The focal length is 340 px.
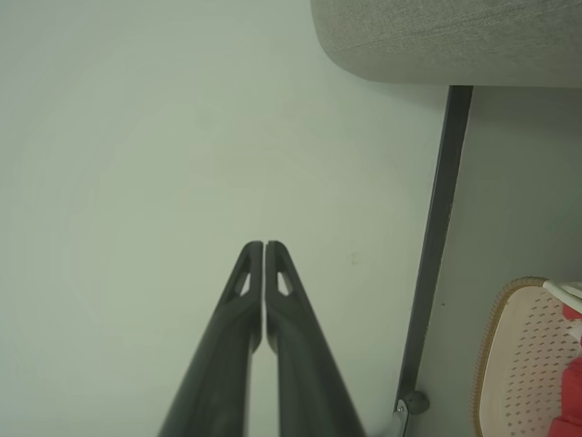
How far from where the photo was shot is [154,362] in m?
0.725

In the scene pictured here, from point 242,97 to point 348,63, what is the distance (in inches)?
8.04

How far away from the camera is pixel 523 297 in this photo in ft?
1.370

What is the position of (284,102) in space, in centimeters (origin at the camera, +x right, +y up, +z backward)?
(-1.1, 19.3, -58.7)

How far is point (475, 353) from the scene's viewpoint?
676 millimetres

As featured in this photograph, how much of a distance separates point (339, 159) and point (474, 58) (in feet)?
1.326

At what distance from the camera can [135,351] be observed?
0.705 meters

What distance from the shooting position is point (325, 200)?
2.200ft

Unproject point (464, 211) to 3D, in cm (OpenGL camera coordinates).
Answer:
(34.0, 1.2, -68.6)

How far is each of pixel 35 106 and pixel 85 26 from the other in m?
0.142

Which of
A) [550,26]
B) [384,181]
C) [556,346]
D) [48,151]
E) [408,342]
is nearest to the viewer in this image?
[550,26]

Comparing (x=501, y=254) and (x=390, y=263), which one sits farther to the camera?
(x=390, y=263)

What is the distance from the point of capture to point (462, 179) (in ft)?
2.260

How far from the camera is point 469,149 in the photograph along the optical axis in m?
0.664

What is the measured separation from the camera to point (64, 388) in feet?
2.280

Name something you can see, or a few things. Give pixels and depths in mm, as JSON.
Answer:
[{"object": "seat", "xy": [514, 20], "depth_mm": 184}, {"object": "basket", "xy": [501, 355], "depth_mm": 458}]

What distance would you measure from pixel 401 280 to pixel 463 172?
0.869 ft

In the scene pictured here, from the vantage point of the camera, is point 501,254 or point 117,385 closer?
point 501,254
